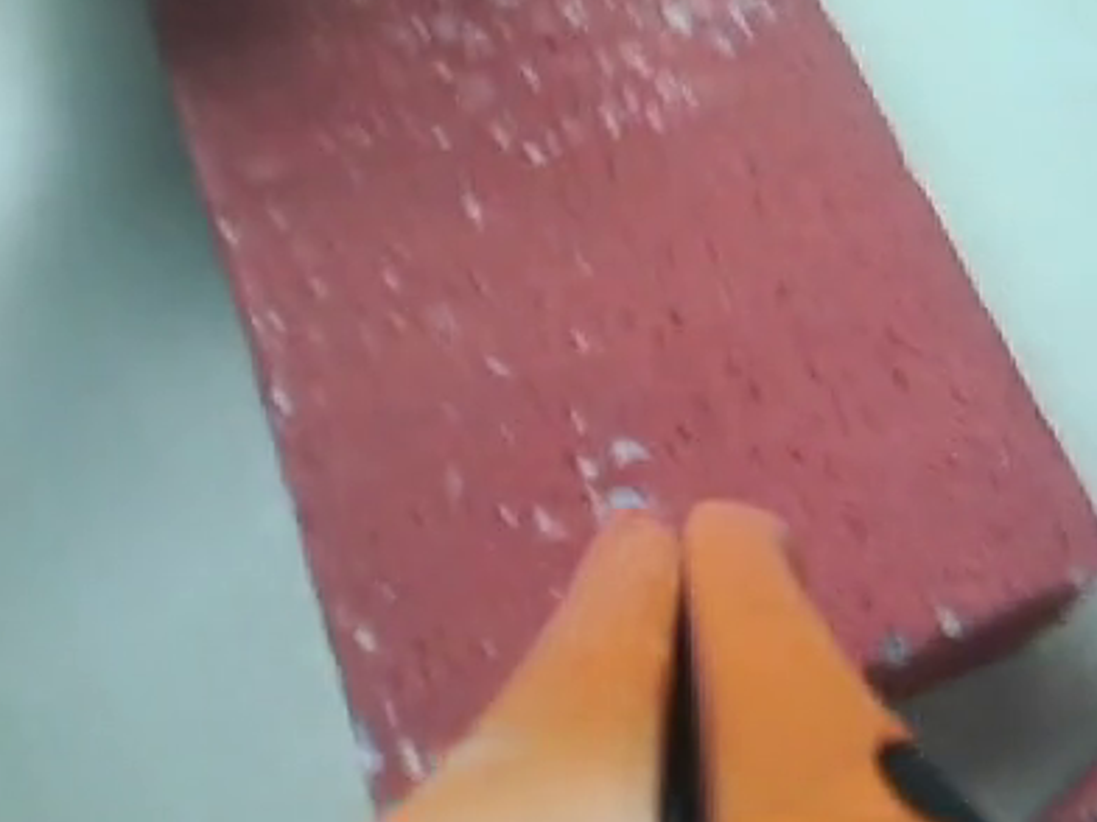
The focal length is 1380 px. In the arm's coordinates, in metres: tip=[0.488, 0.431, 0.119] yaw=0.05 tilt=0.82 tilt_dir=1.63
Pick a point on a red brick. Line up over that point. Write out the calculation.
Red brick: pixel (577, 225)
Spot straight below the gripper: (674, 774)
Gap right in the picture: about -0.018 m
Gap up in the picture: about 0.078 m
Picture right, in the arm's axes = (cos(yaw), sin(yaw)) = (cos(0.05), sin(0.05)) = (0.999, 0.050)
Picture up, in the arm's axes = (-sin(yaw), cos(yaw)) = (-0.050, 0.999)
Move = gap right * picture right + gap up * picture up = -0.018 * (0.999, 0.050) + 0.078 * (-0.050, 0.999) = (-0.022, 0.077) m
Goal = tip + move = (0.488, 0.431) + (-0.022, 0.077) = (0.466, 0.508) m
Distance to move = sqrt((-0.022)^2 + 0.077^2) = 0.080 m
Lined up already (within 0.02 m)? 0.080 >= 0.02, so no
